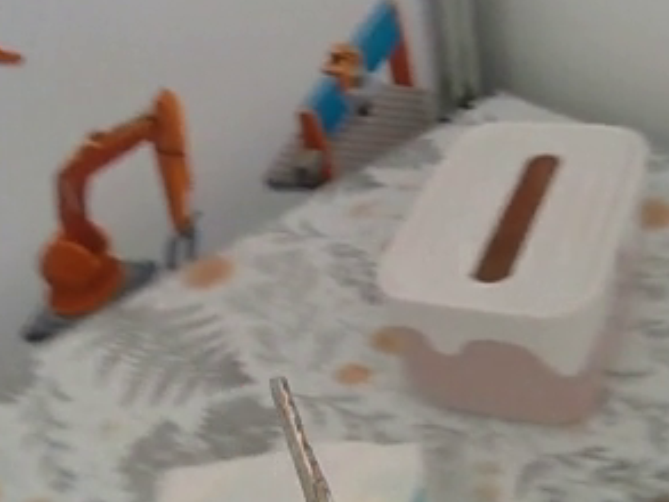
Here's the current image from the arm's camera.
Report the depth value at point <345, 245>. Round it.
Estimated at 69 cm.
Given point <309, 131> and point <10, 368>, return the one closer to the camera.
point <10, 368>
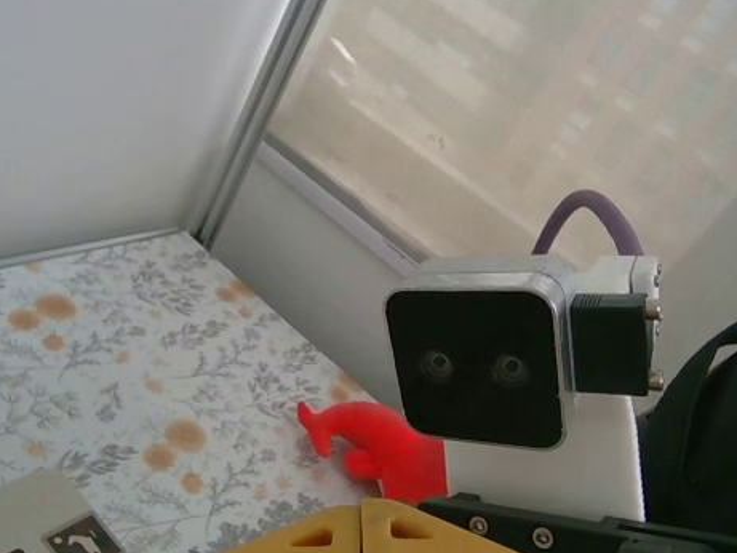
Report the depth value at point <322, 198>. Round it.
Estimated at 93 cm.
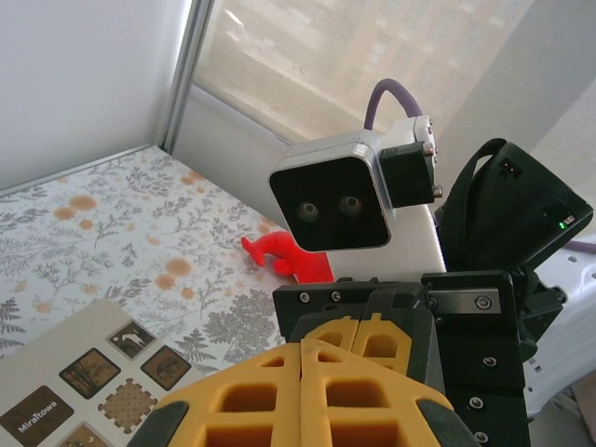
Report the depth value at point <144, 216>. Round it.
Estimated at 66 cm.
